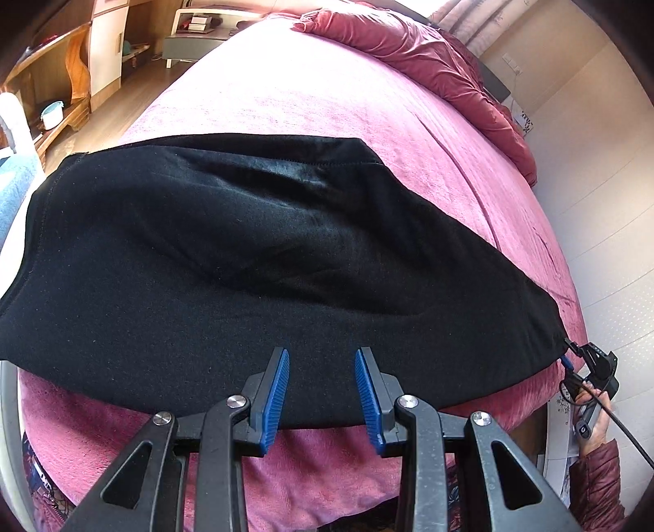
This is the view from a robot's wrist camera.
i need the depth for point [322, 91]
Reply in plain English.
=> Seen from the camera, point [322, 91] lies at a depth of 12.6 inches.
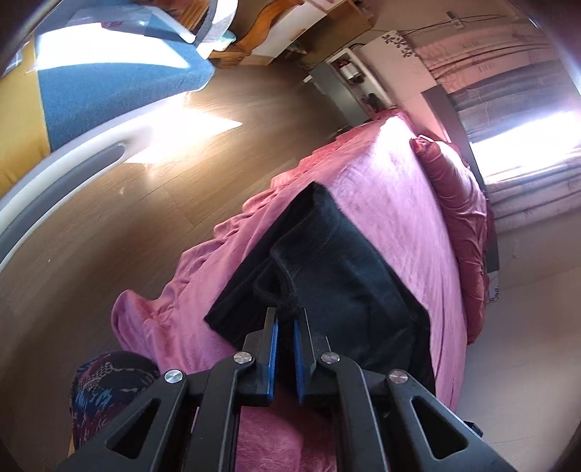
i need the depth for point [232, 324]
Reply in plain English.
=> Seen from the camera, point [232, 324] lies at a depth of 5.8 inches.
